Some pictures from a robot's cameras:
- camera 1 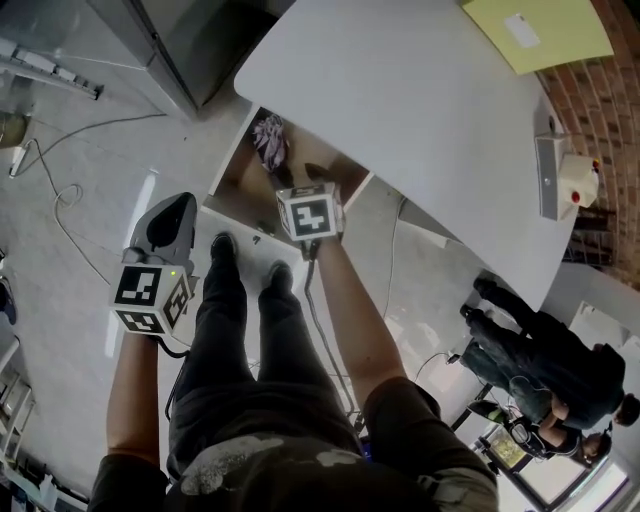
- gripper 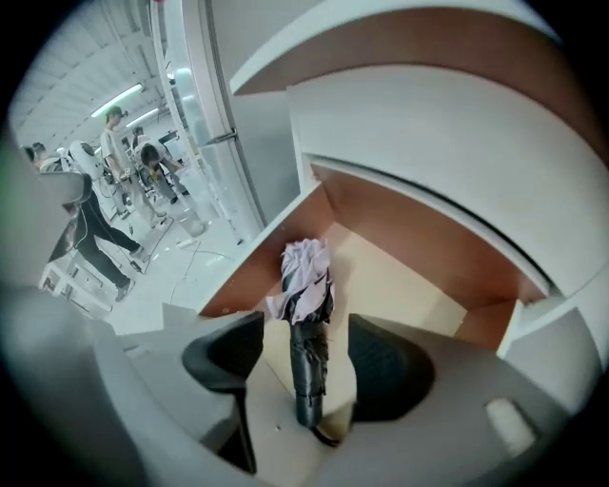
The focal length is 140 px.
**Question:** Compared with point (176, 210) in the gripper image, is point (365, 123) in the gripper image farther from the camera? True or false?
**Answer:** false

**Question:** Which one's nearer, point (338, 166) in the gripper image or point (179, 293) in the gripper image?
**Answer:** point (338, 166) in the gripper image

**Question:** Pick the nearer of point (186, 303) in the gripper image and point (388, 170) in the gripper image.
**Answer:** point (388, 170) in the gripper image

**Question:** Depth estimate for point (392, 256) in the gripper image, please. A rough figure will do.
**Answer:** ~21 cm

